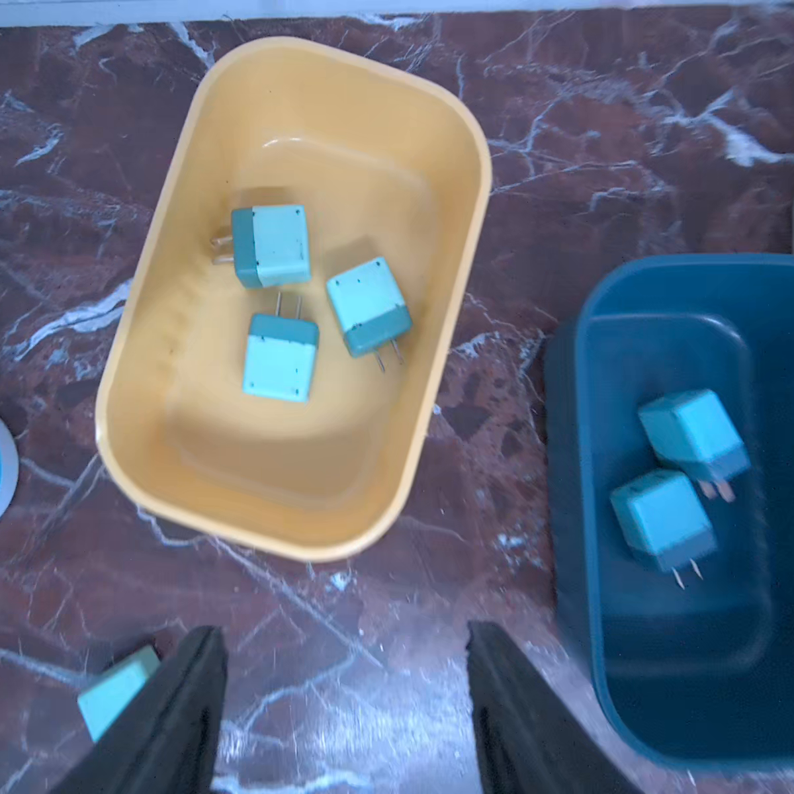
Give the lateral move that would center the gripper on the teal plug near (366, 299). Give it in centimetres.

1.4 cm right

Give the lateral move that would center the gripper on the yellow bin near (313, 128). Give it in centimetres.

1.9 cm left

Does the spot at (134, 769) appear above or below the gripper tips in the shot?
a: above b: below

b

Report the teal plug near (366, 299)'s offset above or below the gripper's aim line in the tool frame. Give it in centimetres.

1.5 cm up

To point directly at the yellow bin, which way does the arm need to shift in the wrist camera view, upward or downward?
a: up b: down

a

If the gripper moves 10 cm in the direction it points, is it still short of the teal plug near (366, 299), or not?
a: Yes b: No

a

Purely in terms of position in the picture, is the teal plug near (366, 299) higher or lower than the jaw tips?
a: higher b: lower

a

